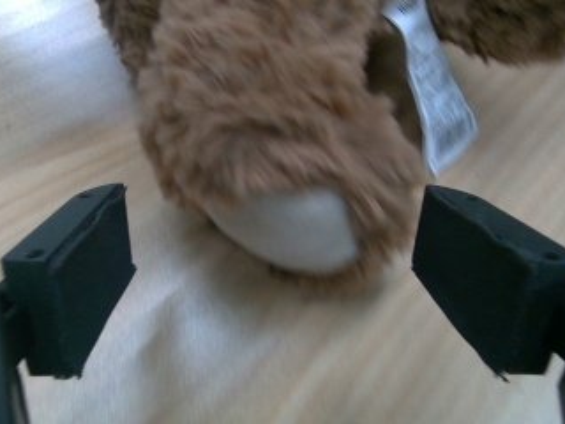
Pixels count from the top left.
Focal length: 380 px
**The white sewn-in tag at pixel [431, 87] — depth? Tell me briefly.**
It's 167 mm away.

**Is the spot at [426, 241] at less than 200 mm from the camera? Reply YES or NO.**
YES

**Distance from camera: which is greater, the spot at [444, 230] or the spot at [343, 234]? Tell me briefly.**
Probably the spot at [343, 234].

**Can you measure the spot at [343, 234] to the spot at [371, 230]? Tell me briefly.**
I get 10 mm.

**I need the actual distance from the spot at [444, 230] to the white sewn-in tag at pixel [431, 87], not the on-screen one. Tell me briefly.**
Just about 95 mm.

